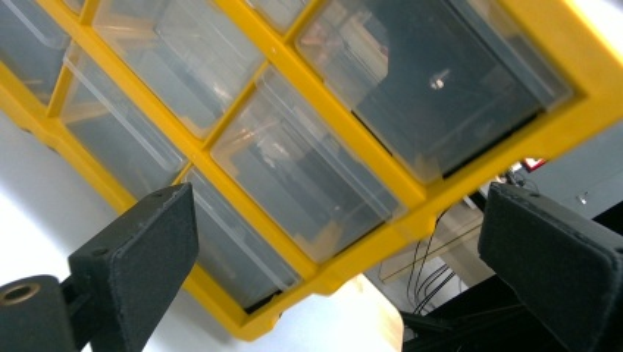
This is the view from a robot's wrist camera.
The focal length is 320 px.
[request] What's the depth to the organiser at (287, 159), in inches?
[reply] 8.1 inches.
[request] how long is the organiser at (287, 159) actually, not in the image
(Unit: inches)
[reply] 4.3 inches.
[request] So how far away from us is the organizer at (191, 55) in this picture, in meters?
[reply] 0.204 meters.
